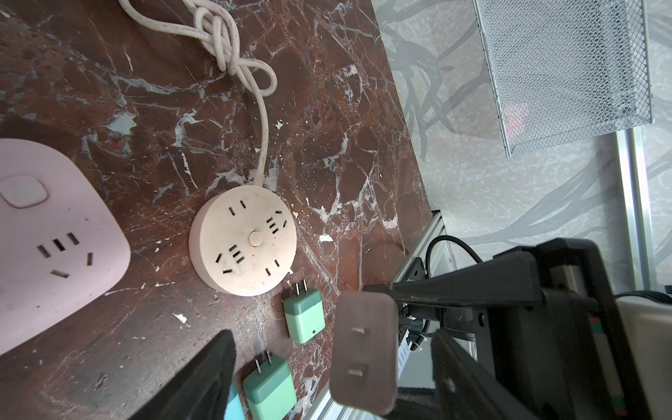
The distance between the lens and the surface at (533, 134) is 0.455 m.
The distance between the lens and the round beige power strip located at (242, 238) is 0.224 m.
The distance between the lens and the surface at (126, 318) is 0.179 m.
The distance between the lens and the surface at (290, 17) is 0.349 m.
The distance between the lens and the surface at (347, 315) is 0.102 m.
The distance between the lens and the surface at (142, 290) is 0.188 m.
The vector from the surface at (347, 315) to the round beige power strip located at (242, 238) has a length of 0.154 m.
